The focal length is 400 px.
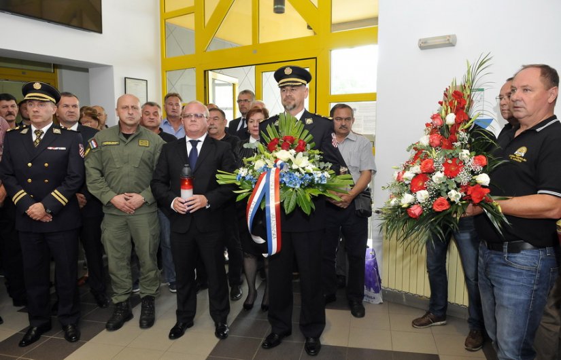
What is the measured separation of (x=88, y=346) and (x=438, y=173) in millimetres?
2674

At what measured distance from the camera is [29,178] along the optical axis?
2.95 m

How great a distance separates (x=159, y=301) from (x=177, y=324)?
0.72 metres

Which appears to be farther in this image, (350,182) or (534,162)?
(350,182)

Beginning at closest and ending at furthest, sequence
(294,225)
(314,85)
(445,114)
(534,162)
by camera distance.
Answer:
(534,162) < (445,114) < (294,225) < (314,85)

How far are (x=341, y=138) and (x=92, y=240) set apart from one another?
238 centimetres

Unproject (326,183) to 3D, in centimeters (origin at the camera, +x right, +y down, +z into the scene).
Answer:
(28, 2, 248)

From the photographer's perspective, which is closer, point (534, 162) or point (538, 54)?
point (534, 162)

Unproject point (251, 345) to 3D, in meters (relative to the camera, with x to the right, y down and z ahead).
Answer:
(-0.21, 1.20, 2.91)

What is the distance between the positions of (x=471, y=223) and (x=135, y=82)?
6211 mm

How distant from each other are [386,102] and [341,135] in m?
0.50

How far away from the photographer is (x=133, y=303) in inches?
144

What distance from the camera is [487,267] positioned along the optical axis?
81.8 inches

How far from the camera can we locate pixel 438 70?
3301 mm

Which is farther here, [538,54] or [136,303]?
[136,303]

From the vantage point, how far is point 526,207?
1.79m

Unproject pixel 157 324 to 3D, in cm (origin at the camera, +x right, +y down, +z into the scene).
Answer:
(-100, 117, 325)

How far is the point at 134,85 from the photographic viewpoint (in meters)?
7.14

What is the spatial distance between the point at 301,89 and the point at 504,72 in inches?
61.7

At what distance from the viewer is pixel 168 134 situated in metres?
4.30

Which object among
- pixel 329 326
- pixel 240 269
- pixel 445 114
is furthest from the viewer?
pixel 240 269

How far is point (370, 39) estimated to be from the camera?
17.6 ft

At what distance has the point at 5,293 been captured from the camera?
388 cm
